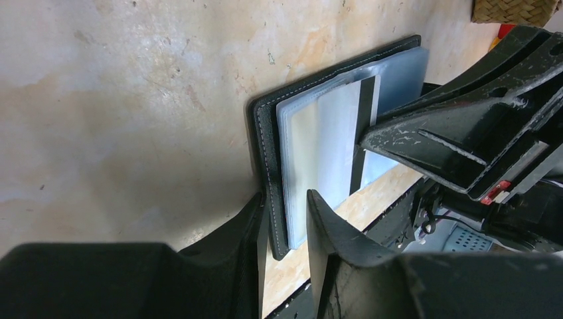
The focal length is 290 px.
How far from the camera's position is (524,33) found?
0.566 ft

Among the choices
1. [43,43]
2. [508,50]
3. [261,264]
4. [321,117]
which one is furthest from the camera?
[508,50]

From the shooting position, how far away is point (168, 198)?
0.370ft

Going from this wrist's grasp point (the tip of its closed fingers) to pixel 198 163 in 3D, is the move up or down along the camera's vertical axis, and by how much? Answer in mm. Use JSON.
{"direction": "up", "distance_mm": 18}

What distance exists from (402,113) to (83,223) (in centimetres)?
17.5

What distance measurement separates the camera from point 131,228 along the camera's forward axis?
10.6 centimetres

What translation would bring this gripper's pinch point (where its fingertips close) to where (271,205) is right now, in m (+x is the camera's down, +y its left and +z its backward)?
(0.004, 0.008, -0.001)

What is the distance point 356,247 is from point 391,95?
5.90 inches

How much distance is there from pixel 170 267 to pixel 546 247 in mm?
427

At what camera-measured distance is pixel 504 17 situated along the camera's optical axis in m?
0.26

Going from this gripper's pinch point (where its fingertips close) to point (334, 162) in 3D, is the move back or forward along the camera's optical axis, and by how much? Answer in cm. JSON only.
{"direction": "forward", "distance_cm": 2.8}

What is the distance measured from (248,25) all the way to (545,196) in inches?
15.75

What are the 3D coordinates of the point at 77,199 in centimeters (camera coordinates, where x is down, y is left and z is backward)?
(1.2, 6.6, -8.9)

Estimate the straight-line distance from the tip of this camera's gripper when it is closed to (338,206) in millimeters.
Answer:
68

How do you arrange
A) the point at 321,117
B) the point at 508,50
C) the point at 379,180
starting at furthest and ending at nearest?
the point at 379,180
the point at 508,50
the point at 321,117

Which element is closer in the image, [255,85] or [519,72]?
[255,85]

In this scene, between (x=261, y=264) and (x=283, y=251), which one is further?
(x=283, y=251)

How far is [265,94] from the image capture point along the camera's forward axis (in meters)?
0.13

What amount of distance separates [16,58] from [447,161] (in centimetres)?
21.6

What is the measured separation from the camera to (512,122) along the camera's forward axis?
0.554ft

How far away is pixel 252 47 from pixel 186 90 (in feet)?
0.11

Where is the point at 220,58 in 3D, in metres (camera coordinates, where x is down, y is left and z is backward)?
(-0.038, 0.025, -0.107)

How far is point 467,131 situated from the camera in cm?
18.0

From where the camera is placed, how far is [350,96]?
0.536 feet

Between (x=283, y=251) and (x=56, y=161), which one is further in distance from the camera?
(x=283, y=251)

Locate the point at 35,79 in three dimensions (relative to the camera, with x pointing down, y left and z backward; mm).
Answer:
(-20, 64, -72)

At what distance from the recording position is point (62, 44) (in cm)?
7.3
